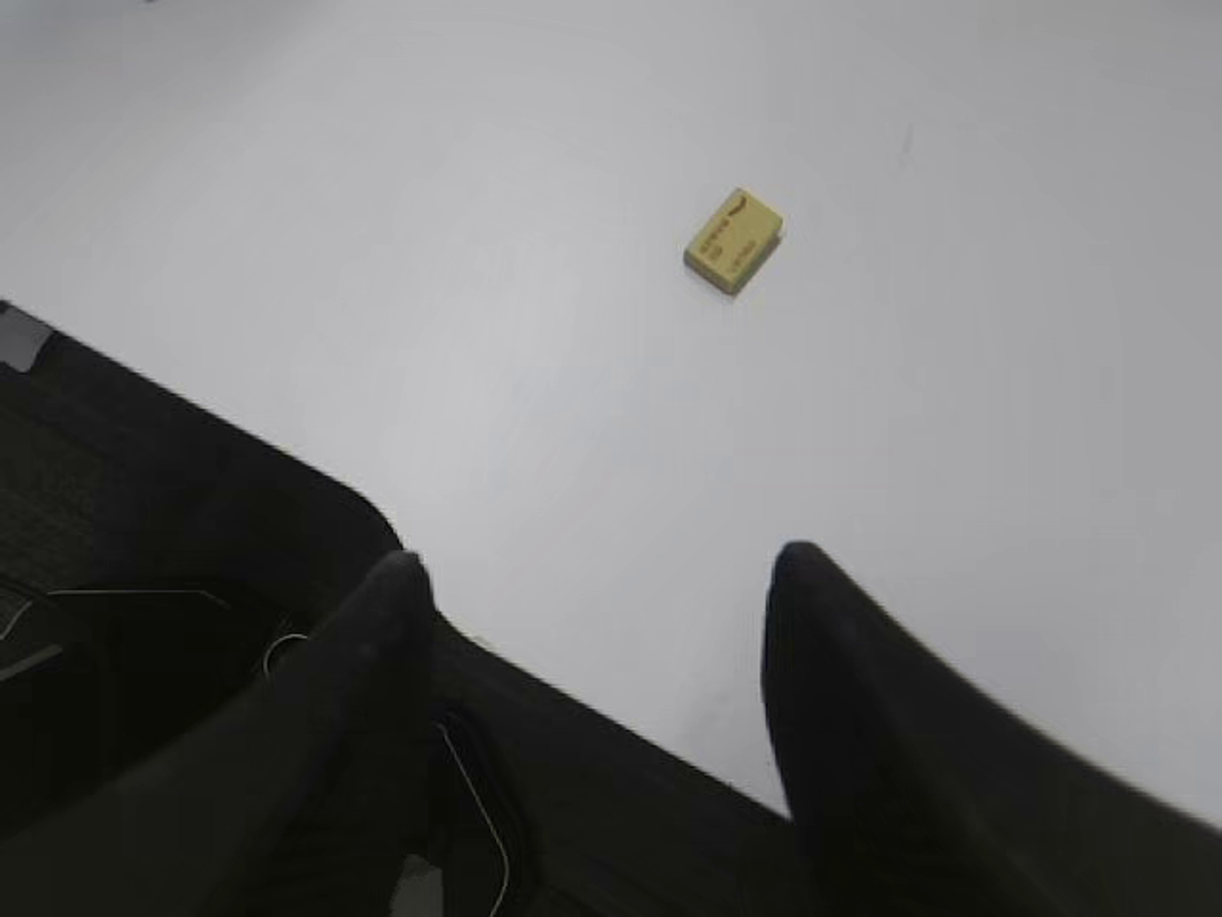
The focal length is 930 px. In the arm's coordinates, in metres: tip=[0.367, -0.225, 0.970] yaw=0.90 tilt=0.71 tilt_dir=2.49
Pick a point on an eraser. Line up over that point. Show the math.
Eraser: pixel (736, 237)
Where the gripper would land: (606, 661)
Gap right in the picture ≈ 0.047 m
Gap up in the picture ≈ 0.143 m
Picture right, in the arm's axes = (cos(yaw), sin(yaw)) = (cos(0.90), sin(0.90)) = (0.622, 0.783)
Picture up, in the arm's axes = (-sin(yaw), cos(yaw)) = (-0.783, 0.622)
Move = gap right × picture right + gap up × picture up = 0.047 × (0.622, 0.783) + 0.143 × (-0.783, 0.622) = (-0.083, 0.126) m
Target = tip + move = (0.367, -0.225) + (-0.083, 0.126) = (0.284, -0.099) m
Distance to move = √((-0.083)² + 0.126²) = 0.151 m
Lined up before moving (within 0.02 m)? 0.151 ≥ 0.02, so no
